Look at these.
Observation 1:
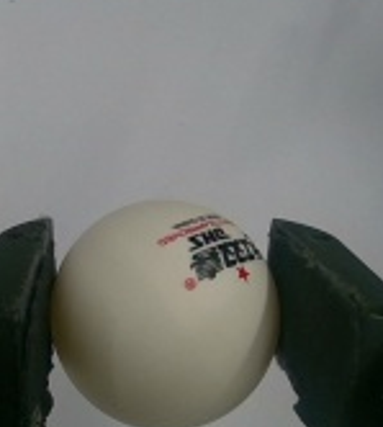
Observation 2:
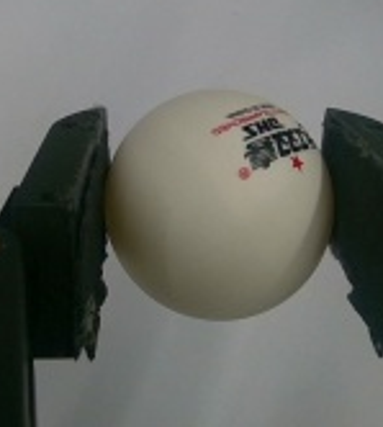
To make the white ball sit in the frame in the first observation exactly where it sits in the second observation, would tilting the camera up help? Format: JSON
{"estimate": "no"}
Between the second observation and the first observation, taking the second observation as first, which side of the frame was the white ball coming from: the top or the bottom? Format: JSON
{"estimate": "the top"}
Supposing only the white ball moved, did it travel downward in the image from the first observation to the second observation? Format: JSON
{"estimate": "no"}
